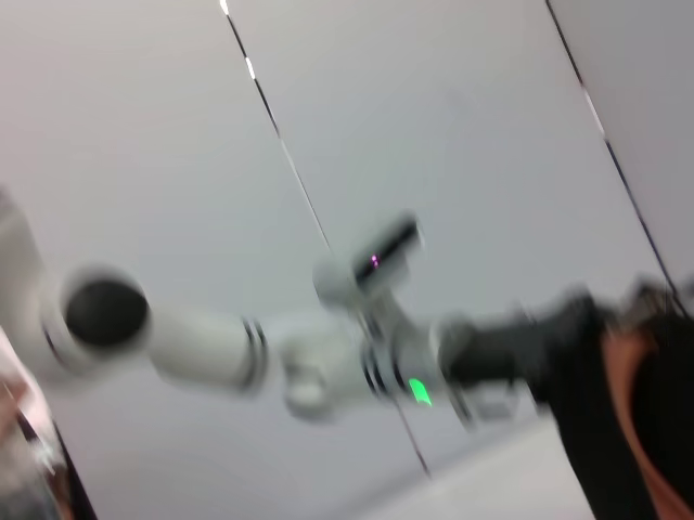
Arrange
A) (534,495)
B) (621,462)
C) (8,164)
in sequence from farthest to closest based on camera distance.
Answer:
(8,164) → (534,495) → (621,462)

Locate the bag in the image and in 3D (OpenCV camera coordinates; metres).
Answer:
(651,421), at (0.122, 0.066, 0.273)

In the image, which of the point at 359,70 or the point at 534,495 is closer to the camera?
the point at 534,495

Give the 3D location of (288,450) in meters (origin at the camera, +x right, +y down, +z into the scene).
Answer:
(-0.085, 0.246, 0.859)

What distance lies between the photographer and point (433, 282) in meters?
0.889

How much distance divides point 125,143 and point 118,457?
0.404 metres

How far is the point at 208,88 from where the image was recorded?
873 mm

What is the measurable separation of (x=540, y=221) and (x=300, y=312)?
352 millimetres

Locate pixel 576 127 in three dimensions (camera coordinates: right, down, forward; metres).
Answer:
(0.309, -0.188, 0.922)

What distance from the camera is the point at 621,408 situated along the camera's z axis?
0.922ft

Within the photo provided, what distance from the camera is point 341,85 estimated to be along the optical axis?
2.934 feet

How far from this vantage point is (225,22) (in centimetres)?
88.0

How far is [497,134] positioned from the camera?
911 mm

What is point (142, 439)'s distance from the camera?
84.7 cm

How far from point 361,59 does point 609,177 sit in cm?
38.1

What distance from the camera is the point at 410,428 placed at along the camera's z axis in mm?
878

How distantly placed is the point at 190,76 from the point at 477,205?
0.421 m

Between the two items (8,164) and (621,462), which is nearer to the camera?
(621,462)
